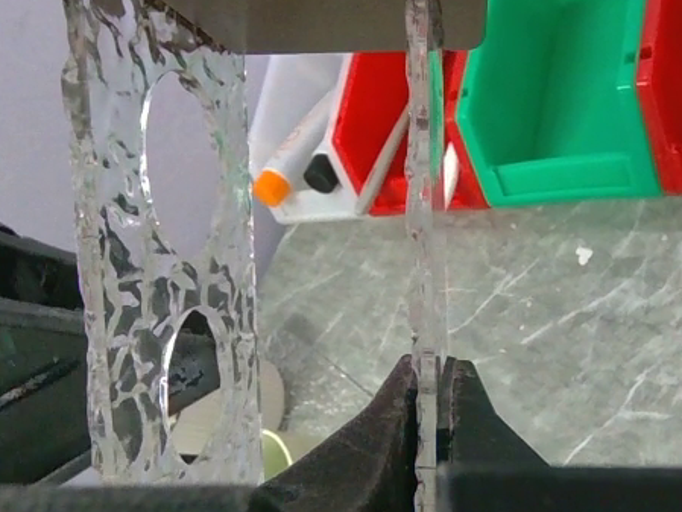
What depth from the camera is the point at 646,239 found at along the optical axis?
0.37 m

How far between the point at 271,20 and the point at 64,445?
11.7 centimetres

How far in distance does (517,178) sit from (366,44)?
0.930 feet

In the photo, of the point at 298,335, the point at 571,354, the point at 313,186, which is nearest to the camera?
the point at 571,354

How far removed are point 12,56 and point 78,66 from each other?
47.6cm

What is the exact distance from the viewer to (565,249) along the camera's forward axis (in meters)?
0.41

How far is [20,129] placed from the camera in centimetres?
55.0

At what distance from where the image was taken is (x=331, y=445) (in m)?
0.09

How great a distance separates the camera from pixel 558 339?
396mm

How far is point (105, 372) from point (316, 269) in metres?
0.49

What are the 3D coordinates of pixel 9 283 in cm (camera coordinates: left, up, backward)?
(9.7, -0.9, -21.9)

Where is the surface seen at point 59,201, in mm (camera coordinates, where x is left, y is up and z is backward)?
(219, 43, -578)

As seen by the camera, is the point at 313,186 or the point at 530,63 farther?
the point at 313,186

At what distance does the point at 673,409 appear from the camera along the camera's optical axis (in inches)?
12.88

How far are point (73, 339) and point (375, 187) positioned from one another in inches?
13.30

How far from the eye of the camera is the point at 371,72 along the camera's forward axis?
20.48 inches

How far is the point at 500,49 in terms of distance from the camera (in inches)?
16.87

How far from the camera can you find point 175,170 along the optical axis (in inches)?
24.31

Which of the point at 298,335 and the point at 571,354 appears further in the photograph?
the point at 298,335

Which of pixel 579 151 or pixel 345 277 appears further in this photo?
pixel 345 277

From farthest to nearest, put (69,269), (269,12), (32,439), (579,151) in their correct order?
(579,151) > (69,269) > (32,439) > (269,12)

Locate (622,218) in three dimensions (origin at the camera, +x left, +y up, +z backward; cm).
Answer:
(-17.4, 2.4, -38.7)

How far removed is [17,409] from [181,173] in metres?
0.46
